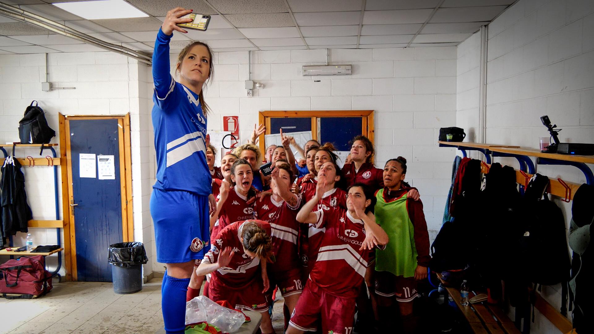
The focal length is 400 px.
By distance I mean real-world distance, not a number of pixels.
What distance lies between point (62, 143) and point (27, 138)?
0.37m

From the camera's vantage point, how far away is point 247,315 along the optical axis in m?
2.35

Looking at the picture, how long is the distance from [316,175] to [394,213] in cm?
81

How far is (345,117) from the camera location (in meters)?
4.91

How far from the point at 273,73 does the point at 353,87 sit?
40.0 inches

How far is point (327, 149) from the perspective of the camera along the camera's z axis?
332 cm

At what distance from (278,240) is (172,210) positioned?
49.0 inches

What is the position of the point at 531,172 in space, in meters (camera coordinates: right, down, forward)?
(1.60, 0.03, 2.71)

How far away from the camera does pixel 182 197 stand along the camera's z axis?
174 centimetres

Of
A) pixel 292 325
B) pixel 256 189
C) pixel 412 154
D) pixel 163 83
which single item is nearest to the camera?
pixel 163 83

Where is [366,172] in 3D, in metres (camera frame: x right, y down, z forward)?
(0.62, 0.05, 3.56)

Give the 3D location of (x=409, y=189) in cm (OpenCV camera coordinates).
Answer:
(86, 17, 304)

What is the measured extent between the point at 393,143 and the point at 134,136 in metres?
3.22

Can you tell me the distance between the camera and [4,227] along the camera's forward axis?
4863 mm

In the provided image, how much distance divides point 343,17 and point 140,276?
3.69 metres

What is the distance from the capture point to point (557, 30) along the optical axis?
2561mm

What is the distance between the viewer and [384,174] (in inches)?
122

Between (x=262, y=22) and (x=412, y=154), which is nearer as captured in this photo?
(x=262, y=22)

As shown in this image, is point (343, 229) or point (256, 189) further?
point (256, 189)

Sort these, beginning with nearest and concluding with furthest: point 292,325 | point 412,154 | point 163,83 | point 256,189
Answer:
1. point 163,83
2. point 292,325
3. point 256,189
4. point 412,154

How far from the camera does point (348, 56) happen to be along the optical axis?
4.88m

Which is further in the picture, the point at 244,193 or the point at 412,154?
the point at 412,154

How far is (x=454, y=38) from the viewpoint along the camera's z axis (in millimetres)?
4438
